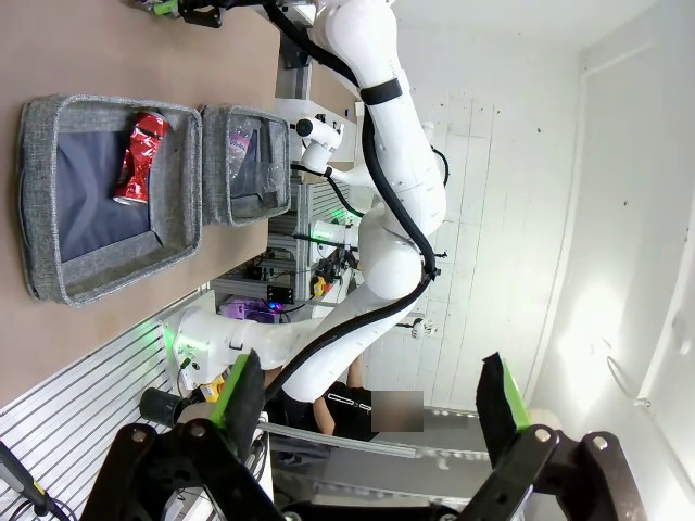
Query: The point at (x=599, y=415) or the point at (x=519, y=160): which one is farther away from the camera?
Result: the point at (x=519, y=160)
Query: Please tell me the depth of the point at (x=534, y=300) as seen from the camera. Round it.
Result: about 11 feet
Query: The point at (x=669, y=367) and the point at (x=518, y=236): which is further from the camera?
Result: the point at (x=518, y=236)
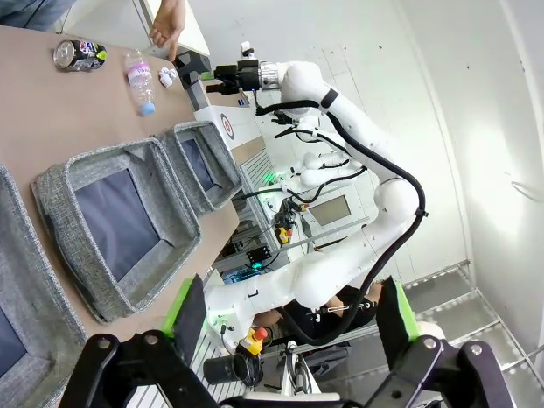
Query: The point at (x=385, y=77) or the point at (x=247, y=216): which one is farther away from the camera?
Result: the point at (x=385, y=77)
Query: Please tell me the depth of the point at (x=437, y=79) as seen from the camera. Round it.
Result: about 10 feet
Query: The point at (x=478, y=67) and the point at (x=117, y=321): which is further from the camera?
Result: the point at (x=478, y=67)
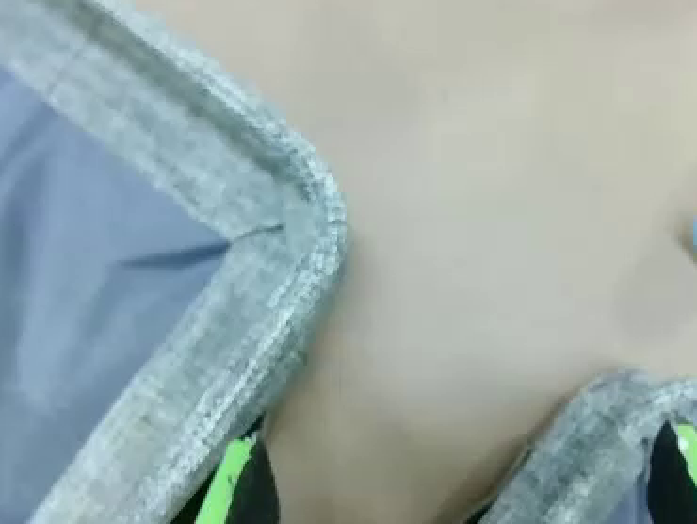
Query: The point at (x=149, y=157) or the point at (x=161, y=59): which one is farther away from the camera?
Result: the point at (x=149, y=157)
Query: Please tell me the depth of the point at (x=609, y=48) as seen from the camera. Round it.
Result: about 1 foot
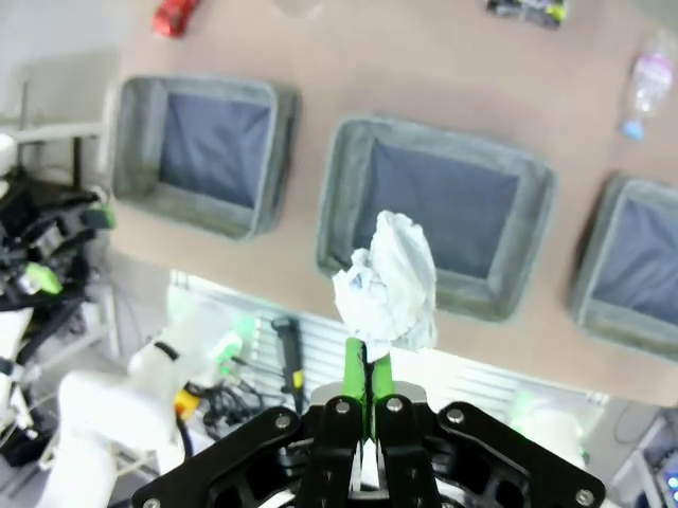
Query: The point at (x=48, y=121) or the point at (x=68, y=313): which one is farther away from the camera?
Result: the point at (x=68, y=313)
